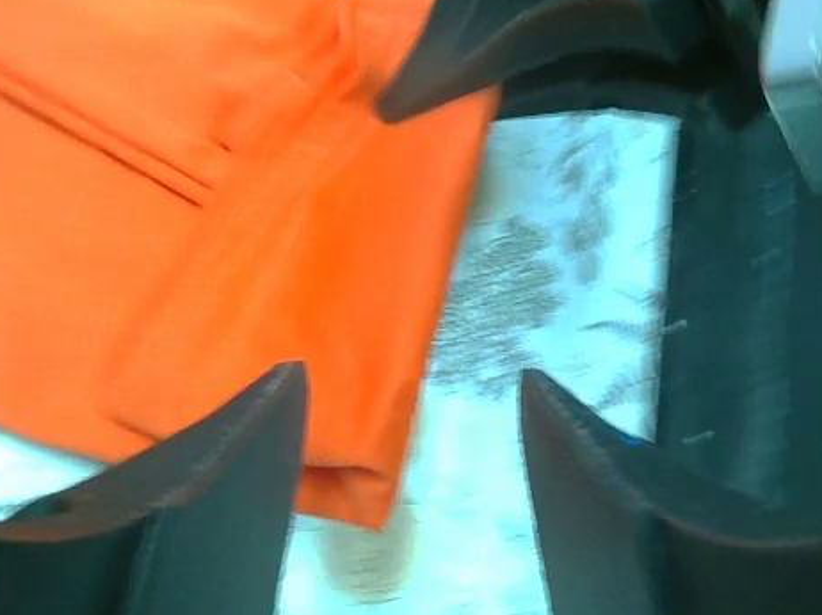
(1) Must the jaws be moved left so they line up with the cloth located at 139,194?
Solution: yes
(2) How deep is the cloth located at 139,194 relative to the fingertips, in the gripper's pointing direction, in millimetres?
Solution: about 89 millimeters
